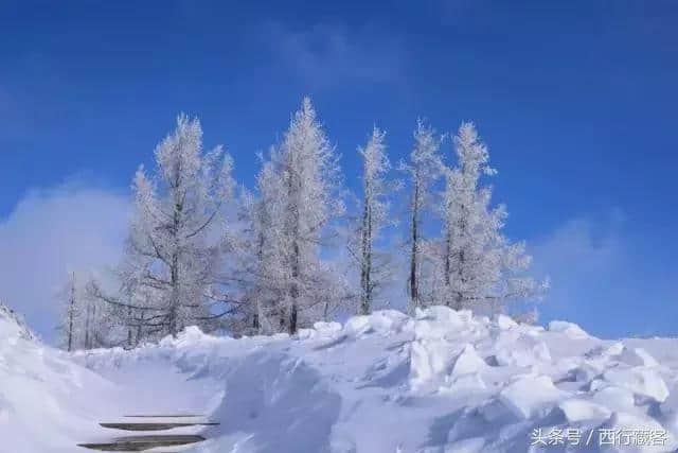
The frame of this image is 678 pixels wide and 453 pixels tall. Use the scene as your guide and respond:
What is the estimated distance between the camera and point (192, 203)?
1827 centimetres

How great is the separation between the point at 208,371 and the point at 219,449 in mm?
3376

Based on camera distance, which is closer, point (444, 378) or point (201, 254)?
point (444, 378)

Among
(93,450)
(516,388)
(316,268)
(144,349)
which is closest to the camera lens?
(516,388)

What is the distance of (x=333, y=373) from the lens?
6.05 m

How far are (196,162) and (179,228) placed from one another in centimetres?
207

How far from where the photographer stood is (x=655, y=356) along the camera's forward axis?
6199mm

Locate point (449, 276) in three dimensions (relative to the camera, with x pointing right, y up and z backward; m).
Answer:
(3.22, -1.45, -17.59)

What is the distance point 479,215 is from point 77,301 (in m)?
22.7

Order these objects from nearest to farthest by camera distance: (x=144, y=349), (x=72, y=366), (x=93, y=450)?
(x=93, y=450)
(x=72, y=366)
(x=144, y=349)

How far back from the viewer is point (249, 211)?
1839 centimetres

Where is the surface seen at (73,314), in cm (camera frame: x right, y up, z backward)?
(-1386, -459, -3161)

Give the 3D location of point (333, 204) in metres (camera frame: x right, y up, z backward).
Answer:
(-0.17, 0.65, -17.56)

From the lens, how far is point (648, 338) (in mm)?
7766

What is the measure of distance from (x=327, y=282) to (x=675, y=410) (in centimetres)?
1349

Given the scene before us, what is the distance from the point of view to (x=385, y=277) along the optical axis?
58.6 ft

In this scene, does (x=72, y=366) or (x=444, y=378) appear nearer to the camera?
(x=444, y=378)

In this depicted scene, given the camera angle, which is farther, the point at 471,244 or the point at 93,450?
the point at 471,244

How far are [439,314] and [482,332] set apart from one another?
86cm

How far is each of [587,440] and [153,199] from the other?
16012 mm

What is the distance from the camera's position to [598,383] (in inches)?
164

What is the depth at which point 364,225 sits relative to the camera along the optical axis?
18031 mm

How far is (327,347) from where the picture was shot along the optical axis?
7312 mm
